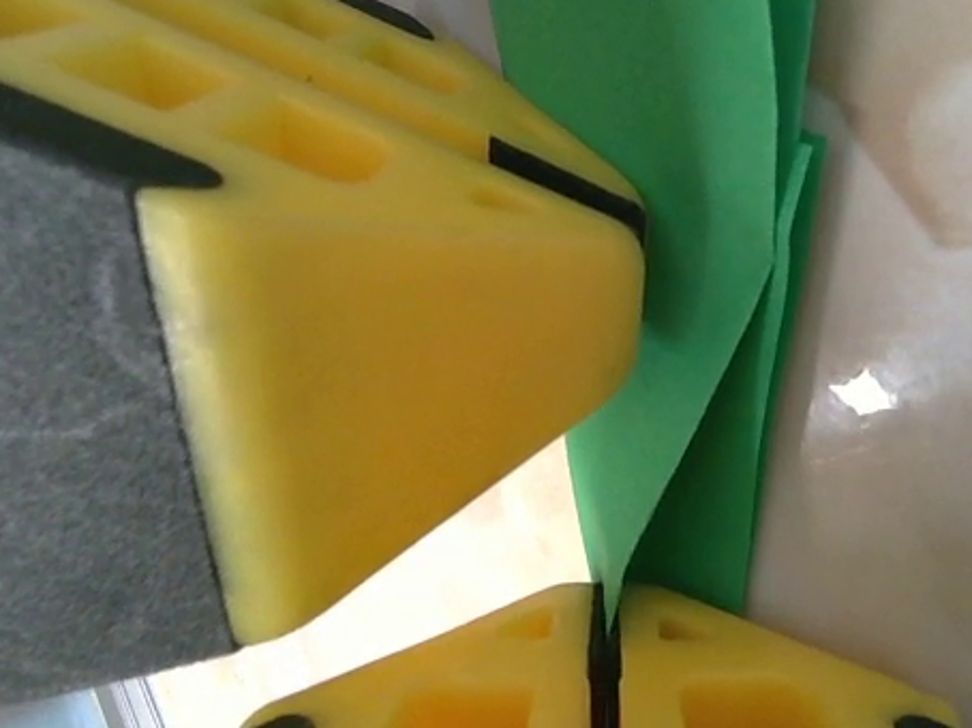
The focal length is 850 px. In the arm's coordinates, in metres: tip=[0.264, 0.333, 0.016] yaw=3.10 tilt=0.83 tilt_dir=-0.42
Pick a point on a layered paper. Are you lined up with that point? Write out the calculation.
Layered paper: pixel (647, 43)
Where the gripper would land if lowered straight down: (641, 609)
Offset right in the picture ≈ 0.007 m
Offset up in the picture ≈ 0.061 m
Picture right, in the arm's axes = (cos(yaw), sin(yaw)) = (cos(3.10), sin(3.10)) = (-0.999, 0.042)
Picture up, in the arm's axes = (-sin(yaw), cos(yaw)) = (-0.042, -0.999)
Move = offset right × picture right + offset up × picture up = 0.007 × (-0.999, 0.042) + 0.061 × (-0.042, -0.999) = (-0.010, -0.061) m
New position = tip + move = (0.264, 0.333) + (-0.010, -0.061) = (0.254, 0.272) m
Length of the move = √((-0.010)² + (-0.061)²) = 0.062 m
Lined up (within 0.02 m)? 0.062 ≥ 0.02, so no
